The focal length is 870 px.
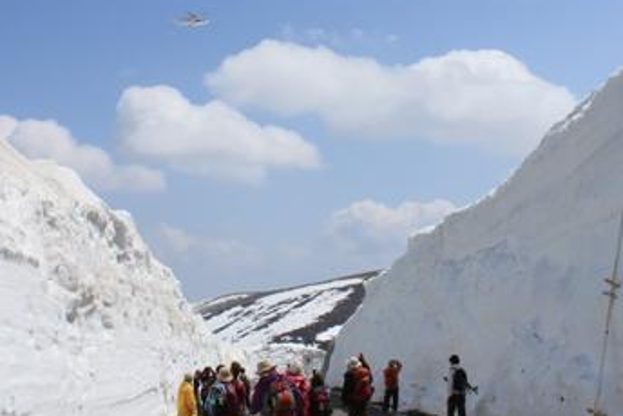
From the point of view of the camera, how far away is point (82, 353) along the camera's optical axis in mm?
12108

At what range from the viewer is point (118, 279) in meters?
17.2

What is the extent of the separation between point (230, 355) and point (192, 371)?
21578mm

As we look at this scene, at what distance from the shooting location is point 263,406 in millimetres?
10459

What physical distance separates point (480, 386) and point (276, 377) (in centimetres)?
1109

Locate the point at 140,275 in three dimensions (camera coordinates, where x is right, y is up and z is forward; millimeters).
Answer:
(-4063, -1605, 20994)

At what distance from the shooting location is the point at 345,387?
16.4 metres

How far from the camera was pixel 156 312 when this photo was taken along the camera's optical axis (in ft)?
70.9

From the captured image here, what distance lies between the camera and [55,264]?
1146 cm

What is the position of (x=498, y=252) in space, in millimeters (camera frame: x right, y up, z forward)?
(4862, -1146, 22608)

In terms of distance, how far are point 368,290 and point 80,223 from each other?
3932 cm

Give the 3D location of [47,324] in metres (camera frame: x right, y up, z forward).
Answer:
(-3.12, -1.38, 10.54)

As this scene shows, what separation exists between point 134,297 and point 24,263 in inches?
348

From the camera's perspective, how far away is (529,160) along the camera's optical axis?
70.4 ft

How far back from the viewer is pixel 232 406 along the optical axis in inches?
557

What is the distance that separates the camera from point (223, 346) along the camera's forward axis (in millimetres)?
48818

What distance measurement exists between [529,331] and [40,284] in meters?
9.66

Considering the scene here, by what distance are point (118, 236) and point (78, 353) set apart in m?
8.09
